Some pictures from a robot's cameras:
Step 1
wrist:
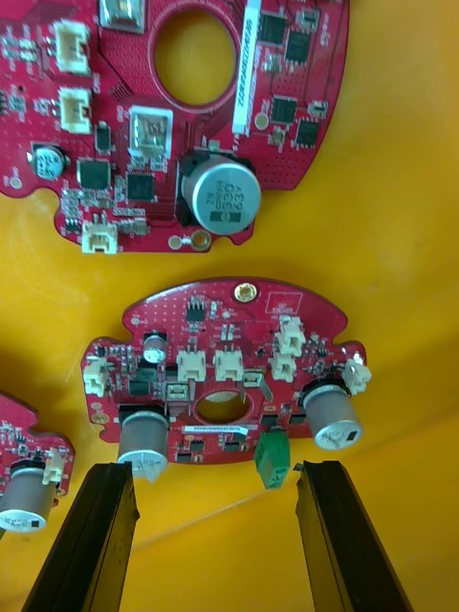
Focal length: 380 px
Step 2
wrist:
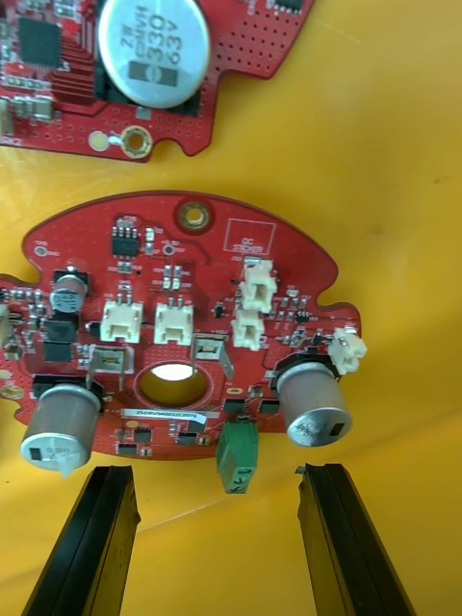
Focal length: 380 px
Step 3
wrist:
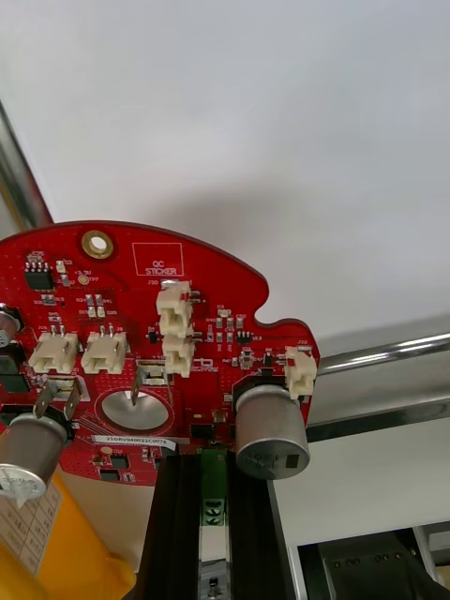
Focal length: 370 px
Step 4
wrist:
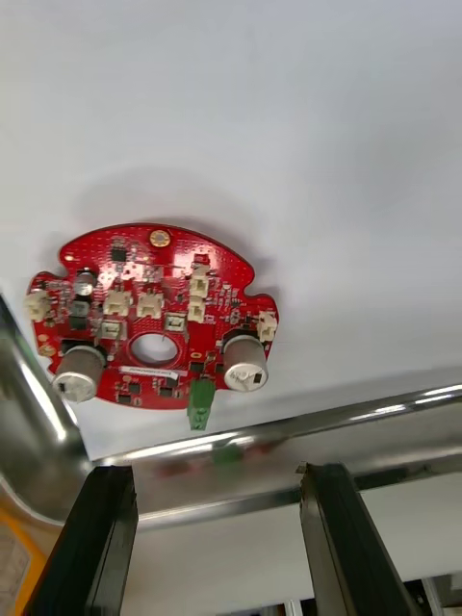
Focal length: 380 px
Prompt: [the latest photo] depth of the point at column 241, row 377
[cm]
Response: Looking through the camera, the point at column 241, row 377 is about 13.7 centimetres away.

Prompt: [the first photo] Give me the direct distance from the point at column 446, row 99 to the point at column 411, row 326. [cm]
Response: The direct distance between the point at column 446, row 99 and the point at column 411, row 326 works out to 7.3 centimetres.

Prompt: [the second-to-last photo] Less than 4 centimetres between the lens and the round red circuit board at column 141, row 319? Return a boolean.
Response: False

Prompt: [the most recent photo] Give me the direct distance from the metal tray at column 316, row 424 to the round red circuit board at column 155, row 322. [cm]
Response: Going straight from the metal tray at column 316, row 424 to the round red circuit board at column 155, row 322 covers 9.0 centimetres.

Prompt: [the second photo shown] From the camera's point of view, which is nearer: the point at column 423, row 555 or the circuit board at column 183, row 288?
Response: Between the point at column 423, row 555 and the circuit board at column 183, row 288, the one more in the foreground is the circuit board at column 183, row 288.

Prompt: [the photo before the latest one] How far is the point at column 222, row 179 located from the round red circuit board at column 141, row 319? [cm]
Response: Straight-line distance, the point at column 222, row 179 to the round red circuit board at column 141, row 319: 6.9 centimetres.

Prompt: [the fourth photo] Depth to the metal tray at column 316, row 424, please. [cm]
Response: The metal tray at column 316, row 424 sits 17.2 centimetres from the camera.

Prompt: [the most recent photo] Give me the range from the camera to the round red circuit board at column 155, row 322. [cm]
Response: In camera coordinates, the round red circuit board at column 155, row 322 has a depth of 14.0 centimetres.

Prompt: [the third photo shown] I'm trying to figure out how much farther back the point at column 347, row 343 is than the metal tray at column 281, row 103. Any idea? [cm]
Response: The point at column 347, row 343 sits deeper in the scene than the metal tray at column 281, row 103, by 4.9 centimetres.

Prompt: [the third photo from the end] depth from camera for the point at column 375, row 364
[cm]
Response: From the lens, the point at column 375, row 364 is about 11.6 centimetres away.

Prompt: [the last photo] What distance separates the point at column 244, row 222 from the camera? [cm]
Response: Measured from the camera, the point at column 244, row 222 is 13.6 centimetres away.

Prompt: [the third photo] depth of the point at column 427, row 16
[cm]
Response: The camera is separated from the point at column 427, row 16 by 11.4 centimetres.

